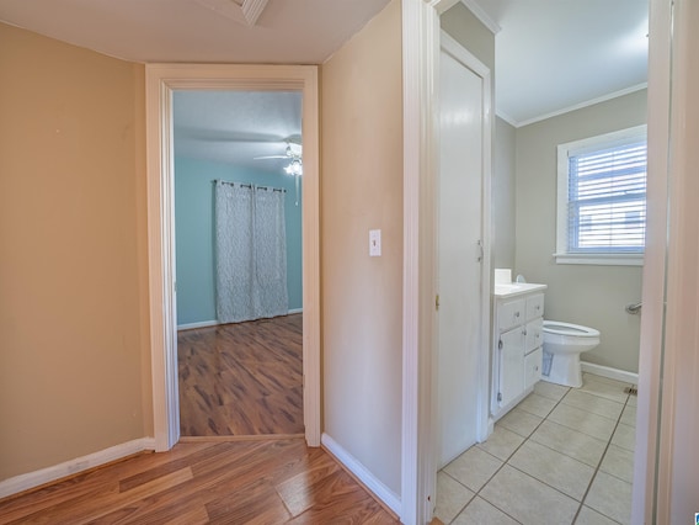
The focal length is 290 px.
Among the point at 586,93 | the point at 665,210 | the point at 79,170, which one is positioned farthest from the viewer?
the point at 586,93

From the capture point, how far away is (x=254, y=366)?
2859 mm

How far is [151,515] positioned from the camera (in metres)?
1.18

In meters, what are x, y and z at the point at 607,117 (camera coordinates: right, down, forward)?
(2.32, -1.31, 2.74)

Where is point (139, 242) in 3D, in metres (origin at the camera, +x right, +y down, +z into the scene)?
(-1.21, -0.12, 1.55)

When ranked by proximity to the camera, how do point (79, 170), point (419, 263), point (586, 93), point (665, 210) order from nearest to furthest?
point (665, 210)
point (419, 263)
point (79, 170)
point (586, 93)

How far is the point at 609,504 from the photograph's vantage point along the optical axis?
4.49 ft

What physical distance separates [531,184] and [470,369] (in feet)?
7.79

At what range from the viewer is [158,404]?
1.59m

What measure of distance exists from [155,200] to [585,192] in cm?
362

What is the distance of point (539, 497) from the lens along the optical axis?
139 cm

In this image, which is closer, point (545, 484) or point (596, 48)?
point (545, 484)

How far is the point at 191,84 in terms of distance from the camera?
157cm

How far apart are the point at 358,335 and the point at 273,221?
12.6 ft

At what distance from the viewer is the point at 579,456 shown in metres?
1.68

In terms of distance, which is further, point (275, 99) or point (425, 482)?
point (275, 99)

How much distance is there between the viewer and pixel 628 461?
1.65 metres

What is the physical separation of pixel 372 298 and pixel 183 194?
3829mm

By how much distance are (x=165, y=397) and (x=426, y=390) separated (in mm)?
1469

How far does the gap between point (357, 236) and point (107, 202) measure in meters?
1.36

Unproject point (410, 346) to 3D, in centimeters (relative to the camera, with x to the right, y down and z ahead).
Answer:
(24, 34, 117)

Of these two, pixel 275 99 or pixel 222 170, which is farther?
pixel 222 170

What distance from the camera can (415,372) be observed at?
1.16 meters
